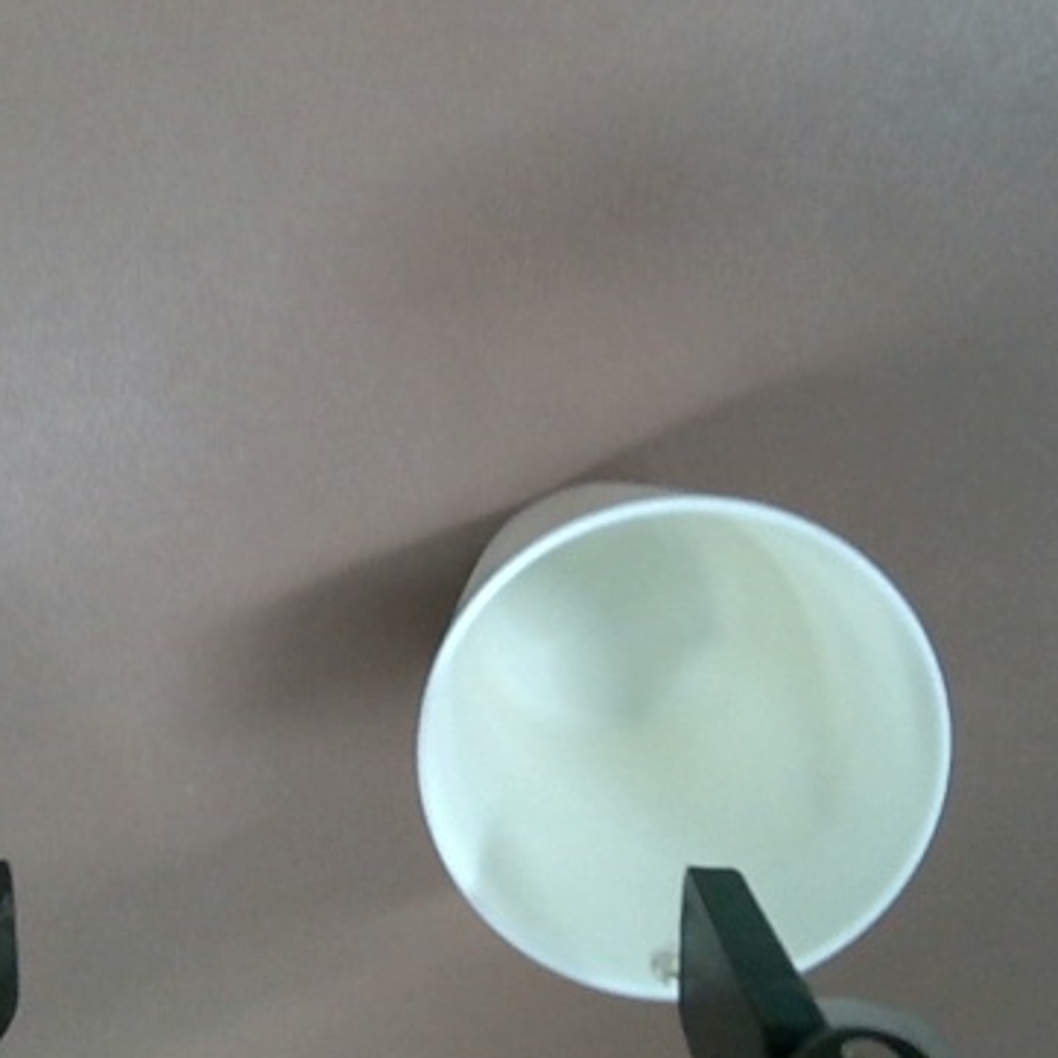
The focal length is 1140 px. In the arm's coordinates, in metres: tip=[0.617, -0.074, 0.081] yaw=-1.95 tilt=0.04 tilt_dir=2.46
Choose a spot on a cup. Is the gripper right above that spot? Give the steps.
Cup: at (679, 679)
Going straight down, the gripper lands at: (376, 732)
Offset right in the picture ≈ 0.066 m
Offset up in the picture ≈ 0.011 m
Picture right, in the arm's axes = (cos(yaw), sin(yaw)) = (cos(-1.95), sin(-1.95)) = (-0.370, -0.929)
Picture up, in the arm's axes = (-sin(yaw), cos(yaw)) = (0.929, -0.370)
Move = offset right * picture right + offset up * picture up = 0.066 * (-0.370, -0.929) + 0.011 * (0.929, -0.370) = (-0.014, -0.065) m
Goal = tip + move = (0.617, -0.074) + (-0.014, -0.065) = (0.603, -0.139) m
Distance to move = sqrt((-0.014)^2 + (-0.065)^2) = 0.066 m
Lined up (within 0.02 m)? 0.066 >= 0.02, so no
